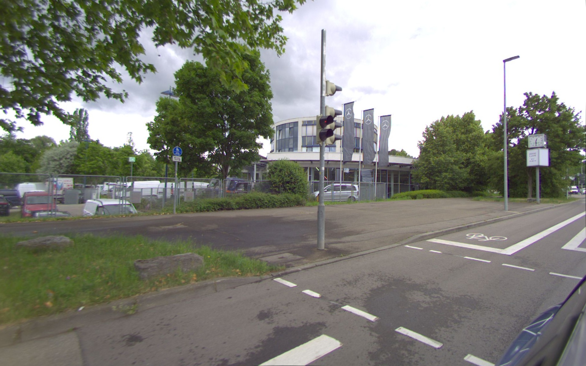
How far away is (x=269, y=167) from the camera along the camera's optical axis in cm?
2020

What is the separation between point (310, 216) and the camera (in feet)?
41.8

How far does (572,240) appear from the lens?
8076mm

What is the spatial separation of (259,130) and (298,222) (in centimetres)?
968

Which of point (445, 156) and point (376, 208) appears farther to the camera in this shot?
point (445, 156)

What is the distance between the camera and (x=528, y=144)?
30.3 m

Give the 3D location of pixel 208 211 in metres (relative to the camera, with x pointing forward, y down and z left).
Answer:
(14.55, 1.48, 3.85)

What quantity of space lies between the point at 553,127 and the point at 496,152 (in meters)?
7.18

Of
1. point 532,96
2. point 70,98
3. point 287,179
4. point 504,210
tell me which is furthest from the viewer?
point 532,96

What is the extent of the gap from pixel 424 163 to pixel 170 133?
30.1m

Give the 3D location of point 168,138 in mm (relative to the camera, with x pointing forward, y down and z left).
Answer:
(17713, -2338, 7087)

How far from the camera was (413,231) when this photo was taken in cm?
855

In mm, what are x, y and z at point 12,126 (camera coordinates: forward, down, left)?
(8203, -1384, 7492)

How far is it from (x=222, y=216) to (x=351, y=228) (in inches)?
216

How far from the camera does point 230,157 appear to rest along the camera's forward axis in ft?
66.0

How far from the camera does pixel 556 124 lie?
26.6 meters

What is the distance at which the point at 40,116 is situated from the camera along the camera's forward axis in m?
7.84

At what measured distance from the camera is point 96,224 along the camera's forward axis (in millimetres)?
9724

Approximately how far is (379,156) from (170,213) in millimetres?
19892

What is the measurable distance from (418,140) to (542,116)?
466 inches

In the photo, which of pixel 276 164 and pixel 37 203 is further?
pixel 276 164

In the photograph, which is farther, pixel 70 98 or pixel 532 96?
pixel 532 96

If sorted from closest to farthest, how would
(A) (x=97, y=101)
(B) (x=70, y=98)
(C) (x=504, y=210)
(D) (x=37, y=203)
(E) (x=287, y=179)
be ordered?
1. (B) (x=70, y=98)
2. (A) (x=97, y=101)
3. (D) (x=37, y=203)
4. (C) (x=504, y=210)
5. (E) (x=287, y=179)
